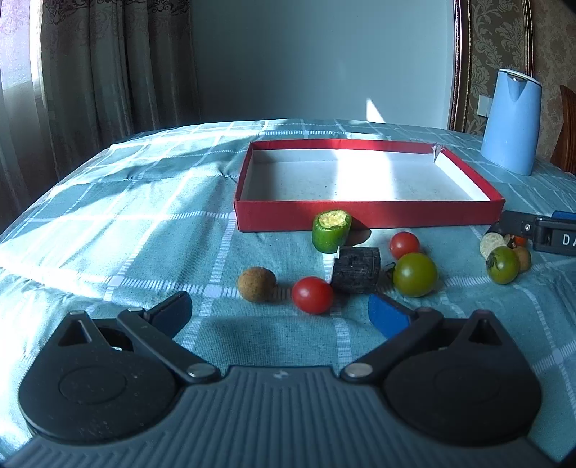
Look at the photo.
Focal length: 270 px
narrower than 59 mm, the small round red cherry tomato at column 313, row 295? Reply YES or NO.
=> YES.
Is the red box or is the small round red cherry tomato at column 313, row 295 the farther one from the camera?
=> The red box.
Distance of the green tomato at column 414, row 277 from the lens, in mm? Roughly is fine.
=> ~172 mm.
